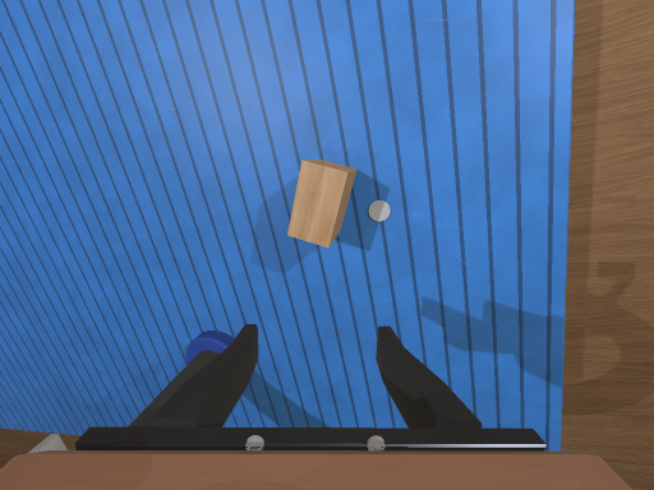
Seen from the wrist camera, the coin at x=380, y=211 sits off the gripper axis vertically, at 0.049 meters up.
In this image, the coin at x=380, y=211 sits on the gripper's right.
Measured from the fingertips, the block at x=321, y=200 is 0.131 meters away.
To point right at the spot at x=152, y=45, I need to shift 0.177 meters to the left and 0.220 meters up.
